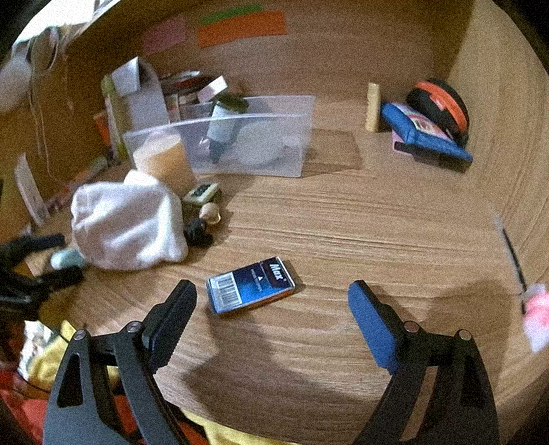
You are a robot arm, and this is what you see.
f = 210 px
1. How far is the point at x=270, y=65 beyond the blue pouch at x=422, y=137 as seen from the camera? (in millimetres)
141
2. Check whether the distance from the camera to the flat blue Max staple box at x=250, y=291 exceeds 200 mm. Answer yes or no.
No.
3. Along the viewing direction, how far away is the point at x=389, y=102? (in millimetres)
337
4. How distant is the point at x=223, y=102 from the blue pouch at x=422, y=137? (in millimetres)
252
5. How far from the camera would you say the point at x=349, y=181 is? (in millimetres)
217
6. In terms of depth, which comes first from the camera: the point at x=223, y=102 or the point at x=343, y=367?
point at x=343, y=367
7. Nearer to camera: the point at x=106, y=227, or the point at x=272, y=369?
point at x=272, y=369
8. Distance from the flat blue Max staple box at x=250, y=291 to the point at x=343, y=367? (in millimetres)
68
